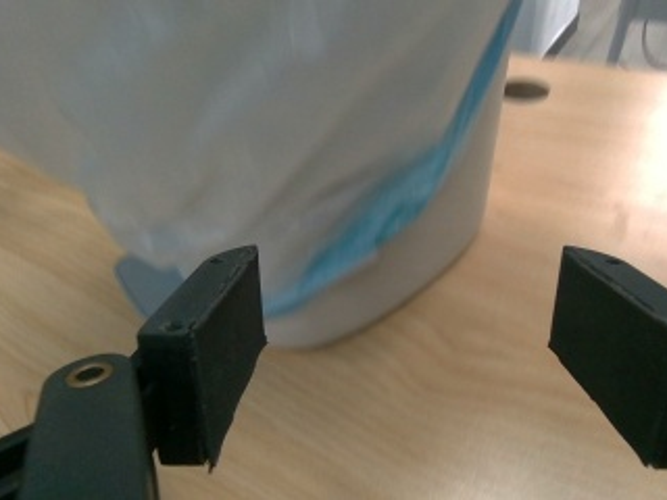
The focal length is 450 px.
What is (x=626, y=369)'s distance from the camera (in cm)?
7.7

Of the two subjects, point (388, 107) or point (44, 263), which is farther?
point (44, 263)

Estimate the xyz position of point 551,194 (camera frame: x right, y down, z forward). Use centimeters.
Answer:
(14.4, -3.7, 28.9)

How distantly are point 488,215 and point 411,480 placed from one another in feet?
0.556

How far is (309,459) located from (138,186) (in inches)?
4.97

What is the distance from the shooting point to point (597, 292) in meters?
0.085

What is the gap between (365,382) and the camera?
0.211 m

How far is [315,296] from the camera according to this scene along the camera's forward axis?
0.195m

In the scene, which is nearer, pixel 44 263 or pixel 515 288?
pixel 515 288

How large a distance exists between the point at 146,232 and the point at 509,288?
17.8 cm

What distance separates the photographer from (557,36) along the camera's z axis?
1897 millimetres

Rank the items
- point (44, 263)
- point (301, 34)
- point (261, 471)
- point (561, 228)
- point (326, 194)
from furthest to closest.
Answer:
point (44, 263) → point (561, 228) → point (261, 471) → point (326, 194) → point (301, 34)

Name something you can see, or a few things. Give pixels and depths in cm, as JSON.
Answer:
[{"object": "plastic bag", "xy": [240, 126], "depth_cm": 13.0}]

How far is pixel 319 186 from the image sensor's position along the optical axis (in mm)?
151

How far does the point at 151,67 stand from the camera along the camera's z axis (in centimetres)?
12.1

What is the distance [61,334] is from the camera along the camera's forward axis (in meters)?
0.263

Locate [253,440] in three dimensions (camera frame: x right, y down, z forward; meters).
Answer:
(-0.034, 0.083, 0.199)

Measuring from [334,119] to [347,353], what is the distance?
13.0 cm
